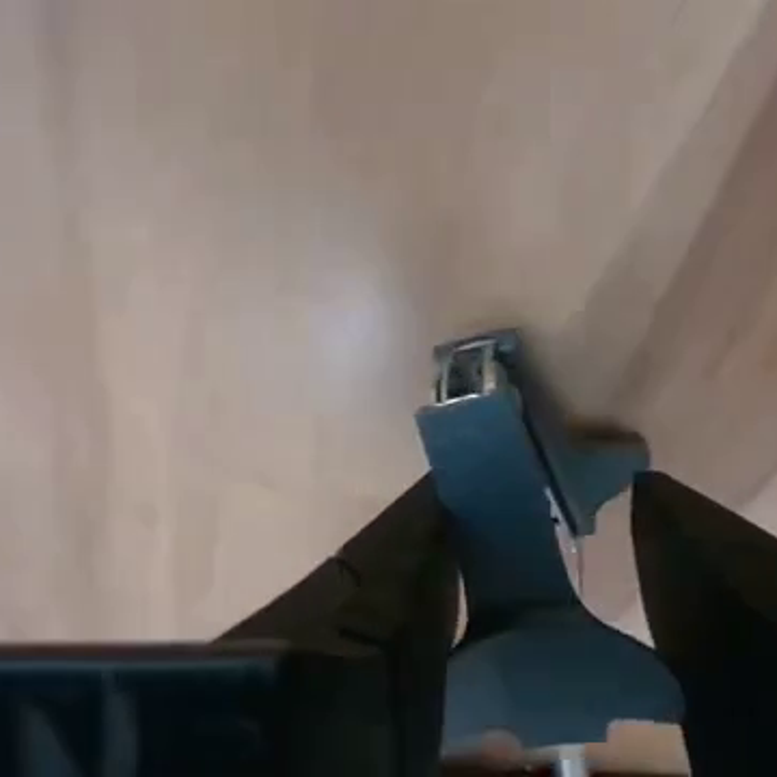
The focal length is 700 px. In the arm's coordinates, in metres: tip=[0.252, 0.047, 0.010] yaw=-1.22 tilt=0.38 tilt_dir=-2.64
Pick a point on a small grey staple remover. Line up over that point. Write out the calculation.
Small grey staple remover: pixel (503, 508)
Spot straight below the gripper: (551, 515)
Gap right in the picture ≈ -0.008 m
Gap up in the picture ≈ 0.016 m
Picture right, in the arm's axes = (cos(yaw), sin(yaw)) = (cos(-1.22), sin(-1.22)) = (0.344, -0.939)
Picture up, in the arm's axes = (-sin(yaw), cos(yaw)) = (0.939, 0.344)
Move = gap right · picture right + gap up · picture up = -0.008 · (0.344, -0.939) + 0.016 · (0.939, 0.344) = (0.012, 0.013) m
Goal = tip + move = (0.252, 0.047) + (0.012, 0.013) = (0.264, 0.060) m
Distance to move = √(0.012² + 0.013²) = 0.018 m
Lined up to begin with (within 0.02 m)? 0.018 < 0.02, so yes
